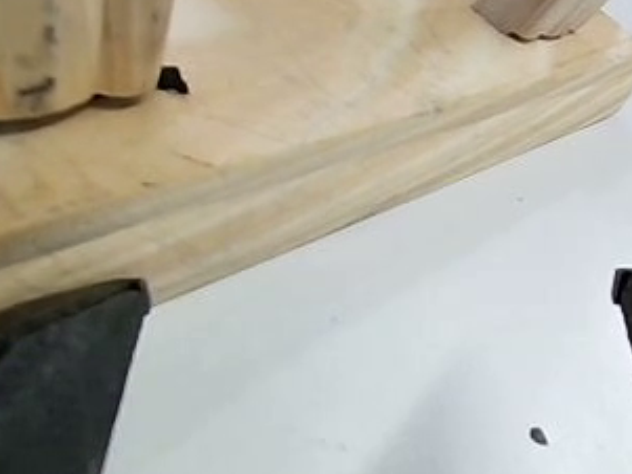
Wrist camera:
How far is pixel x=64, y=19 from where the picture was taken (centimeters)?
9 cm.
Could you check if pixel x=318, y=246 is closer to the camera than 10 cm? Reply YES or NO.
NO.
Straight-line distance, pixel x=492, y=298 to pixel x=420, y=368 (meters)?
0.03 m.
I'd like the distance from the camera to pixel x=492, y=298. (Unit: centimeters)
15 cm.
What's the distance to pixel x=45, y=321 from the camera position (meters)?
0.08 m.
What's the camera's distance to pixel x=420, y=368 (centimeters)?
13 cm.
